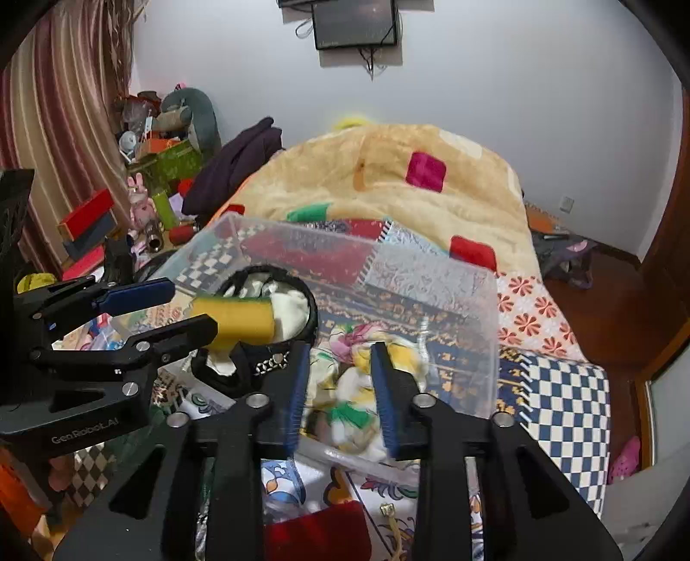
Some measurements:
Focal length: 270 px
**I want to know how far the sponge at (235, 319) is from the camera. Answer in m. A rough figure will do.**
about 0.18 meters

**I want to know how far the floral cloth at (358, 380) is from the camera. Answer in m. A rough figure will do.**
about 0.15 meters

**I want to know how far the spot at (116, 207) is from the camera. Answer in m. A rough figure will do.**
about 1.23 meters

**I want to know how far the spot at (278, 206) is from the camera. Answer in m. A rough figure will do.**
about 0.57 meters

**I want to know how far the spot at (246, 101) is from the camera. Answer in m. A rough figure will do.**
about 1.25 meters

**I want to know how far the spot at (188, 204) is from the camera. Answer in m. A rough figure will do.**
about 0.72 meters

